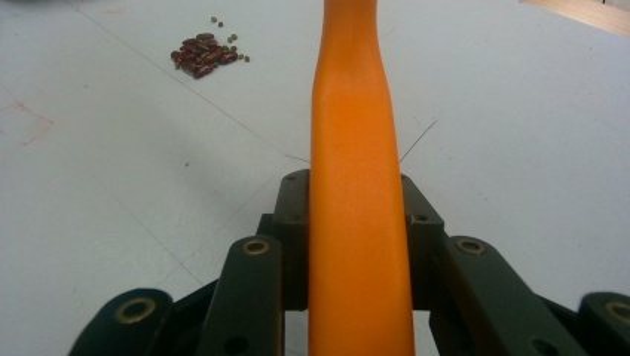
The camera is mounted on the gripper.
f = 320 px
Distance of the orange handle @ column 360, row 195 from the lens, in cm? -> 7.9 centimeters
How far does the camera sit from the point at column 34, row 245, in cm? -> 18.2 centimeters
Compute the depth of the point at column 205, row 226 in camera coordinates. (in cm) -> 19.1 centimeters
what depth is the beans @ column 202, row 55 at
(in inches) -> 10.5 inches
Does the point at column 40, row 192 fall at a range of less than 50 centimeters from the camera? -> Yes
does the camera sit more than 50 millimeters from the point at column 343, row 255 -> Yes
